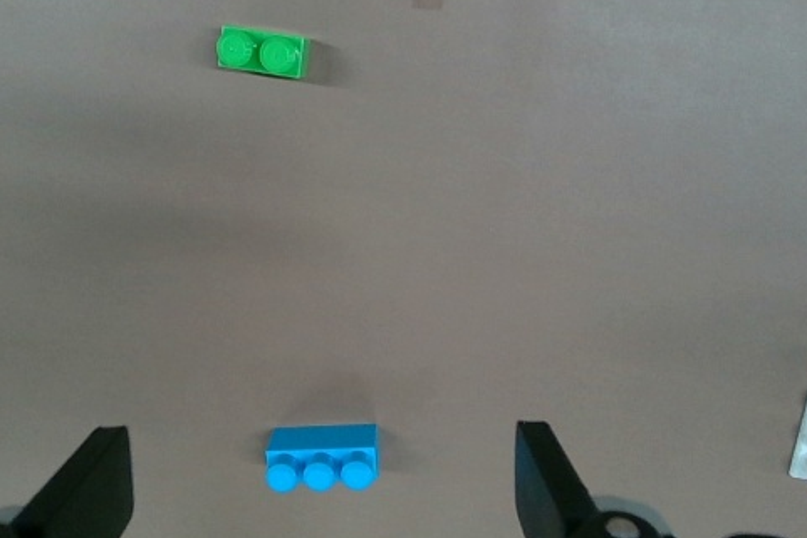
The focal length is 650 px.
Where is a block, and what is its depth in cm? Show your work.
Position in the image: (319, 455)
Endpoints: (267, 460), (378, 455)
Size in the image = sqrt((378 - 267)**2 + (460 - 455)**2) = 111 px
True size ~ 9.4 cm
Distance = focal length * true size / size in the image = 650 * 9.4 / 111 = 55.0 cm
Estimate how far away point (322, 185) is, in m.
0.54
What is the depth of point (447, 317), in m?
0.56
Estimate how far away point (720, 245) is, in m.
0.54
